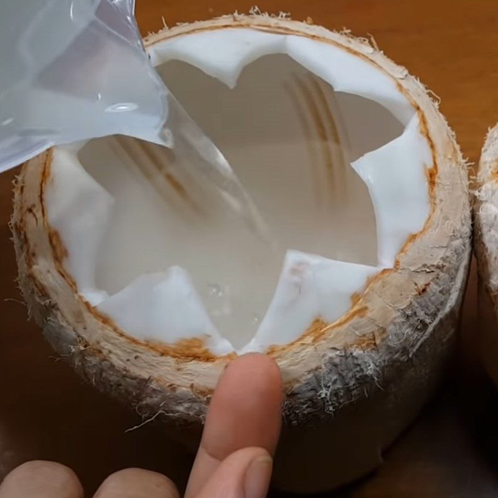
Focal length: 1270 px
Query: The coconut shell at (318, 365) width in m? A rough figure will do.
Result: 0.12 m
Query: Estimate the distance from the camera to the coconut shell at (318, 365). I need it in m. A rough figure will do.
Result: 0.30 m
